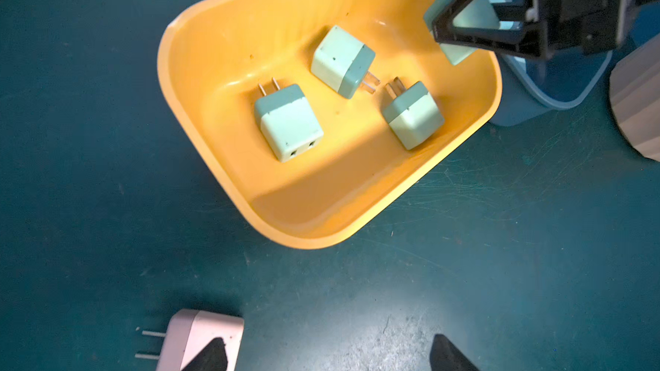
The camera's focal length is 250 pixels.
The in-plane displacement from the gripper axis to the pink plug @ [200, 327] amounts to 8.1 centimetres to the left and 5.3 centimetres down.
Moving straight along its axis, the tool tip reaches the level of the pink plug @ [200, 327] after 4.2 centimetres.
